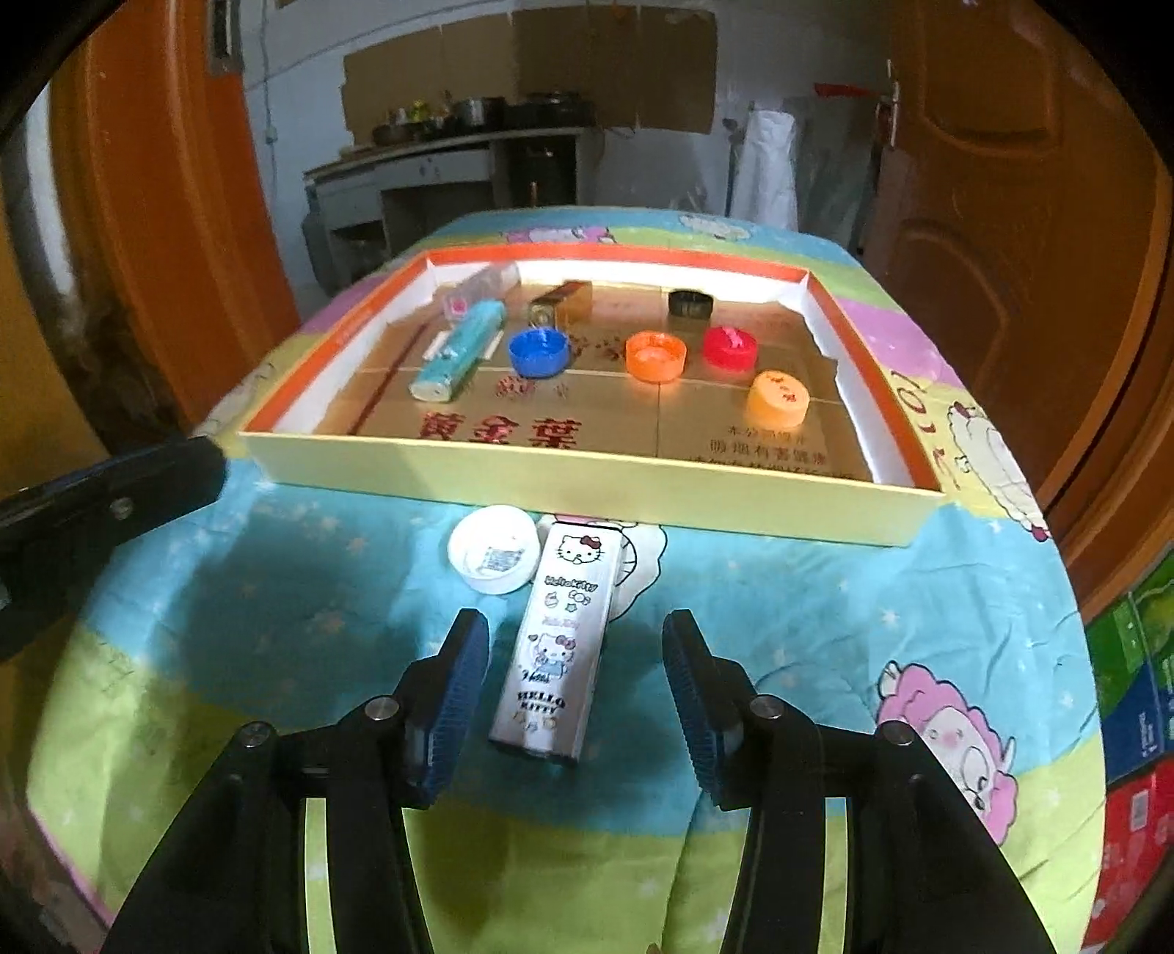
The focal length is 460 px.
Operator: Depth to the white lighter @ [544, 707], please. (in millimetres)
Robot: I'd say 114 millimetres.
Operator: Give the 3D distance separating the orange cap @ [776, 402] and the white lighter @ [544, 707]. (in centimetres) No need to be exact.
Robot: I get 16 centimetres.
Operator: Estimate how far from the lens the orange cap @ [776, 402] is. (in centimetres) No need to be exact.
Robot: Somewhere near 19 centimetres.
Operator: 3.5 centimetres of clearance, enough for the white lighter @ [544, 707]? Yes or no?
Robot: yes
